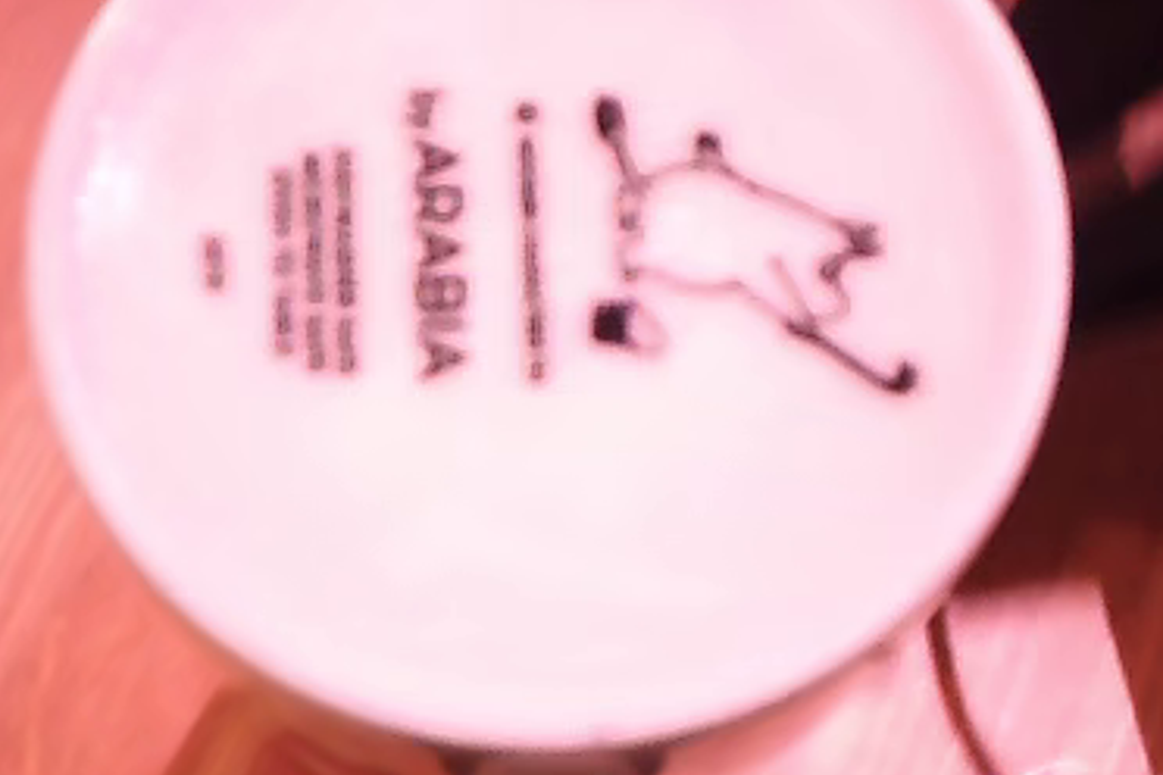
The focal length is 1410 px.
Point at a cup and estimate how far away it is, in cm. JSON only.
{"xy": [554, 242], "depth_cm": 9.9}
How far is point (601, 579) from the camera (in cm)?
9.3
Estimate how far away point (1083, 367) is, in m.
0.284
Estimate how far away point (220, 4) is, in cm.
10.1
